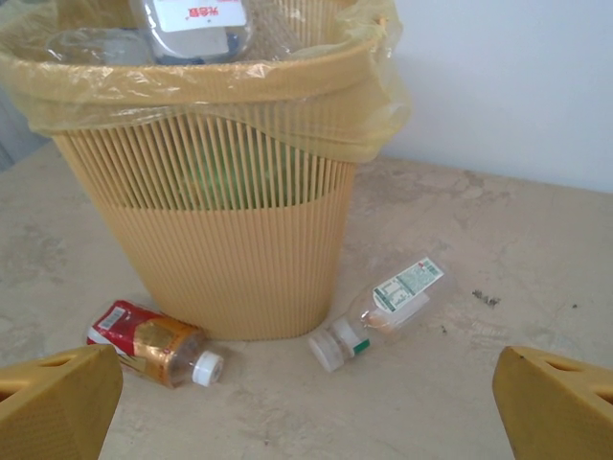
**Which side edge of the image is the barcode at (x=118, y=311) not close to, left or right?**
right

**If something struck the barcode on its right as seen in the photo, would the barcode move toward the edge or the middle of the frame?**
the edge

